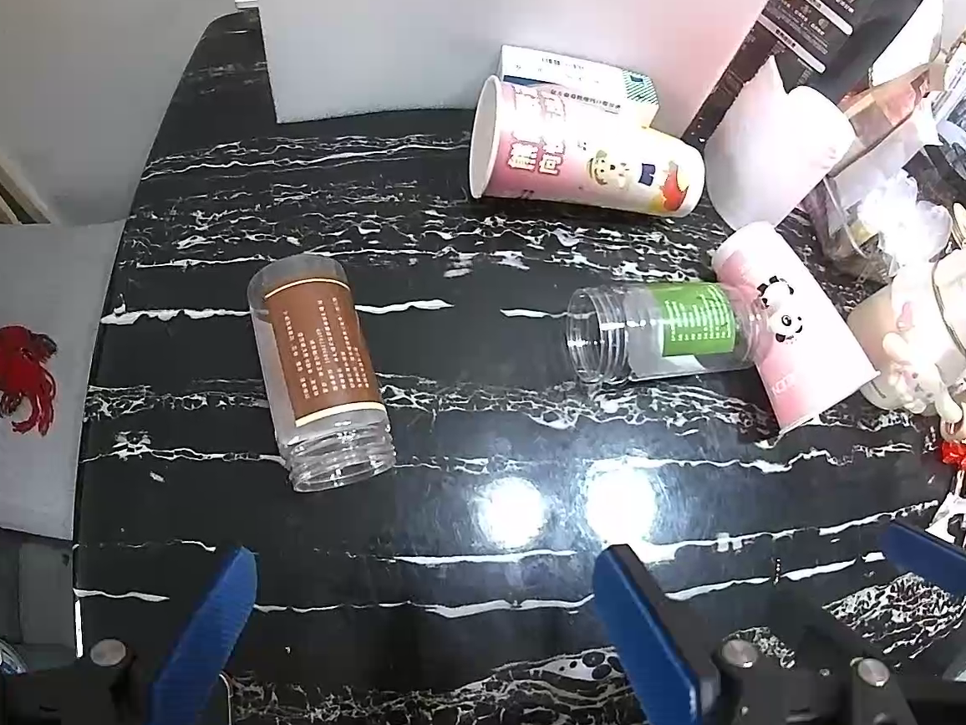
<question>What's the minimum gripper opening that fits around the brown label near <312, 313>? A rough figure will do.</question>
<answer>Approximately 45 mm</answer>
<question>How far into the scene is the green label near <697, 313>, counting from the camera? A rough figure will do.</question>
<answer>Approximately 272 mm</answer>
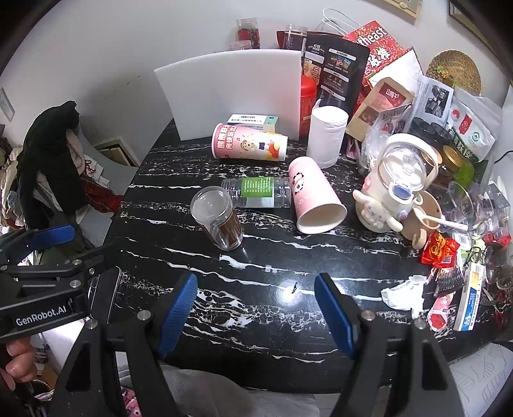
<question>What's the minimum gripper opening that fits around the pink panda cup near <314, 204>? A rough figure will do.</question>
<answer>Approximately 73 mm</answer>
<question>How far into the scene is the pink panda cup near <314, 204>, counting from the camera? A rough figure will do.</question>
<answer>Approximately 290 mm</answer>
